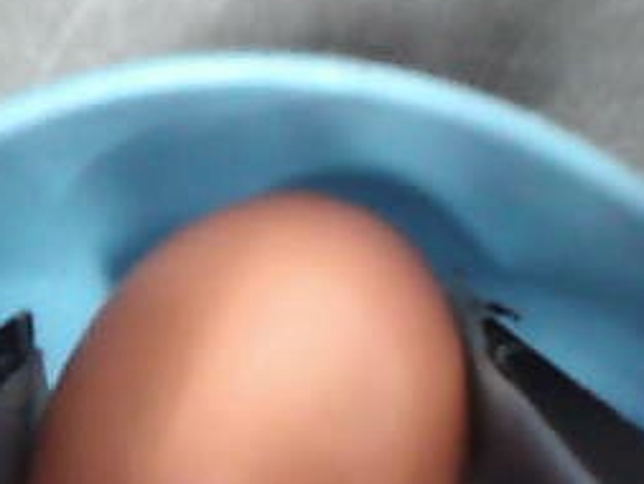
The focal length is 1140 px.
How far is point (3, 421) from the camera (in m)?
0.11
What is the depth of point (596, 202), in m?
0.11
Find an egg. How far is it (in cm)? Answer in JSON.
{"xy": [248, 462], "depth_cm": 10.0}
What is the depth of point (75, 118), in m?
0.11
